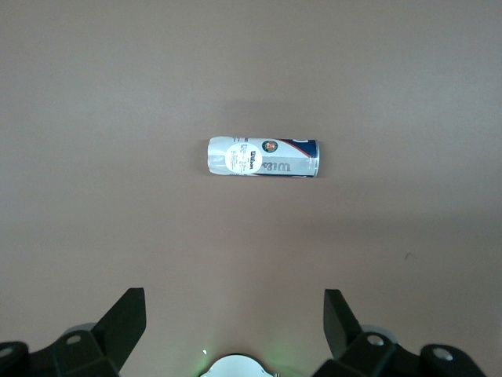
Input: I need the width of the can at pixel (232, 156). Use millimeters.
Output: 71 mm
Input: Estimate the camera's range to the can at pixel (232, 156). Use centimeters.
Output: 57.0 cm
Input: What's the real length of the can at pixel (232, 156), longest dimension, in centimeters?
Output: 20.9 cm
